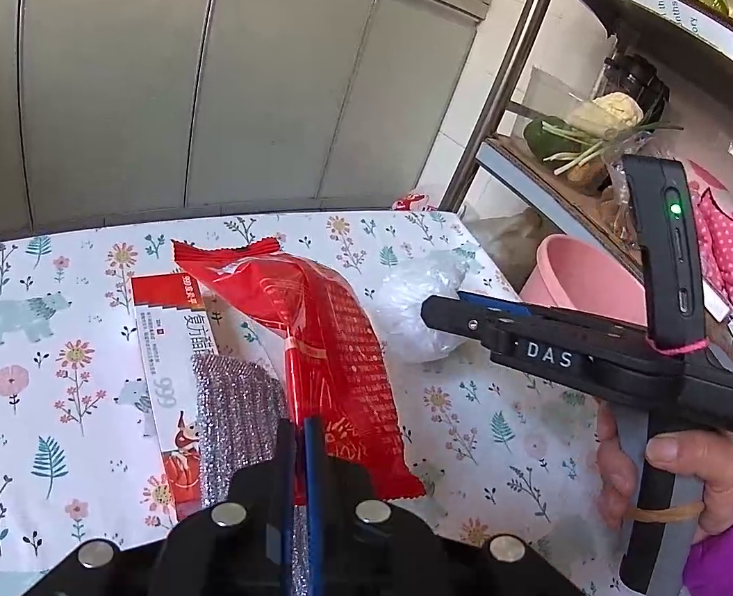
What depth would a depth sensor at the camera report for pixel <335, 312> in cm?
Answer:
Around 16.4 centimetres
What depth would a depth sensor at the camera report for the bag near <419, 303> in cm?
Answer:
Around 25.7 centimetres
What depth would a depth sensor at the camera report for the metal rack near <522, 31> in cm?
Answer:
Around 59.1 centimetres
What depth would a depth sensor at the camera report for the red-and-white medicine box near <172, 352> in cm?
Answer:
Around 19.5 centimetres
